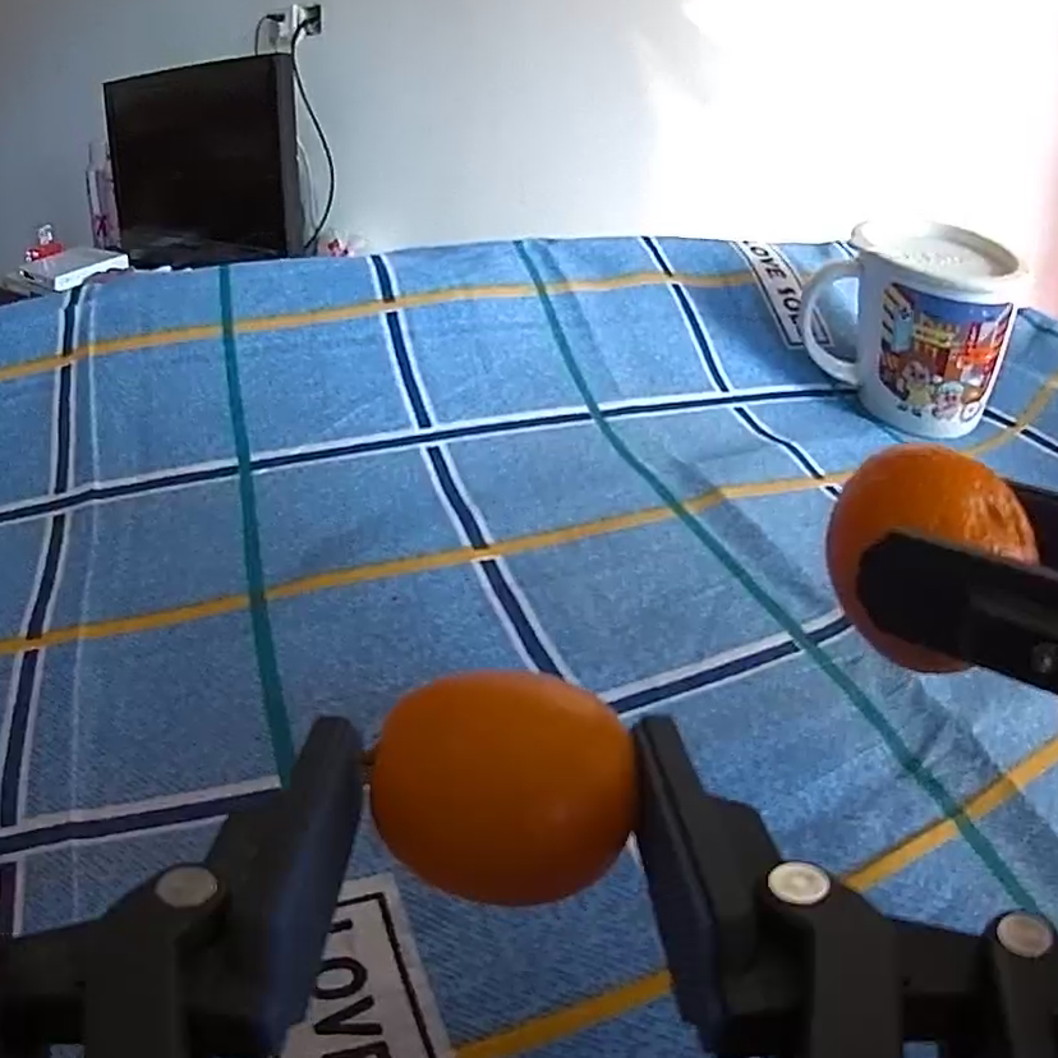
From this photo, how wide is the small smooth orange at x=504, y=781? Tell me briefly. My estimate is 3.7 centimeters.
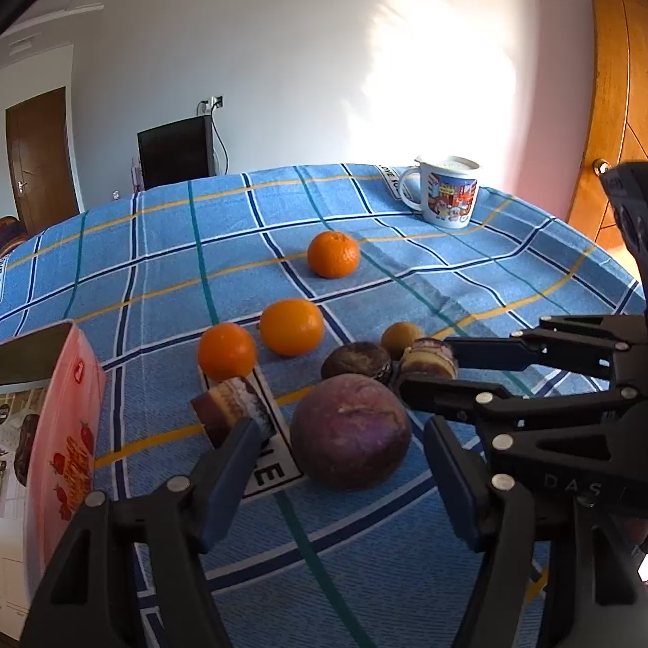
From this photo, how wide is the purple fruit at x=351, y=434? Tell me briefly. My estimate is 4.5 centimeters.
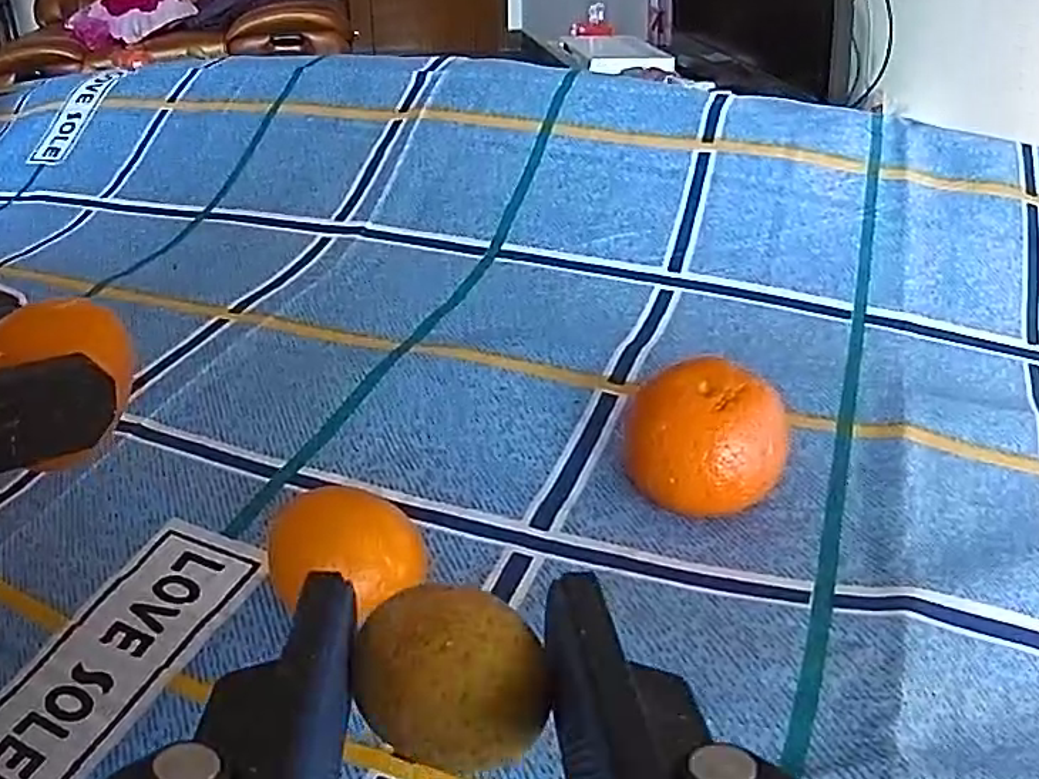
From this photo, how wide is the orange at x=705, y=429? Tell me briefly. My estimate is 4.6 centimeters.
